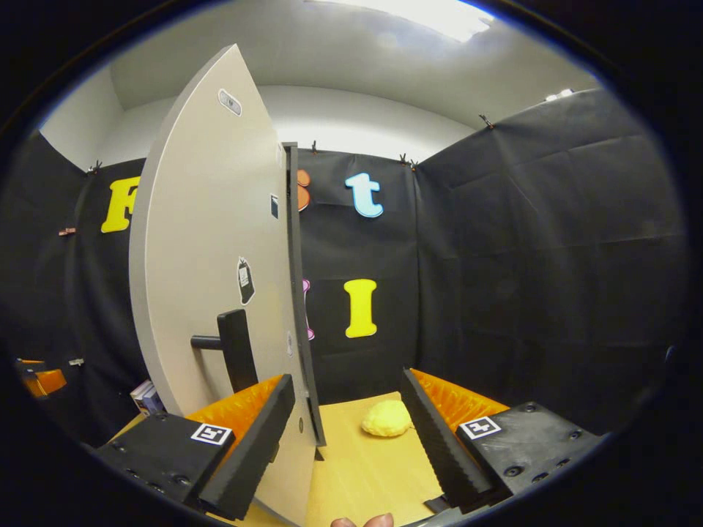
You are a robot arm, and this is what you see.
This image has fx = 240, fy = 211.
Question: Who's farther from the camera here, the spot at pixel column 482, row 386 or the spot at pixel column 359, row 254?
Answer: The spot at pixel column 359, row 254

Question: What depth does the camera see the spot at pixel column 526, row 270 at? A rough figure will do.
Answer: 63 cm

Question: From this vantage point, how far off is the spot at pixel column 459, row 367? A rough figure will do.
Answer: 85 cm

